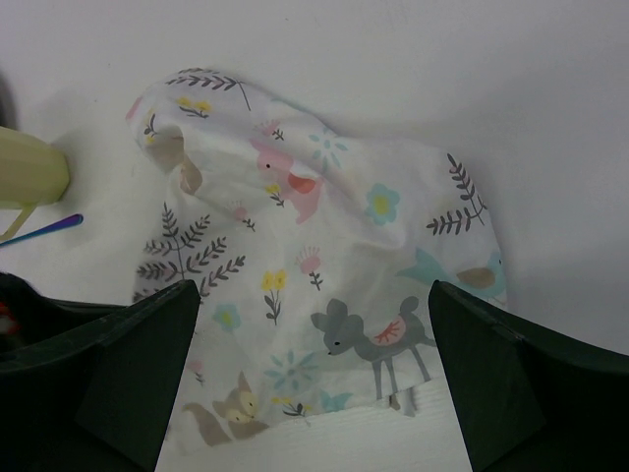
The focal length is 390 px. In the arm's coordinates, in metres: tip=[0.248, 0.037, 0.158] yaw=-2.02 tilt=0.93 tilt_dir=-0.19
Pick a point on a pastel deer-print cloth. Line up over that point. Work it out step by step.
Pastel deer-print cloth: at (313, 235)
Where the gripper would land: (367, 272)
Gap right in the image ≈ -0.037 m
Gap up in the image ≈ 0.023 m
Image right, in the arm's axes = (cos(yaw), sin(yaw)) = (cos(-2.02), sin(-2.02)) = (-0.434, -0.901)
Image up, in the arm's axes = (-sin(yaw), cos(yaw)) = (0.901, -0.434)
Move = gap right * image right + gap up * image up = -0.037 * (-0.434, -0.901) + 0.023 * (0.901, -0.434) = (0.037, 0.023) m
Goal = tip + move = (0.248, 0.037) + (0.037, 0.023) = (0.285, 0.060) m
Length of the move = sqrt(0.037^2 + 0.023^2) = 0.044 m
Lined up before moving (within 0.02 m)? 0.044 >= 0.02, so no
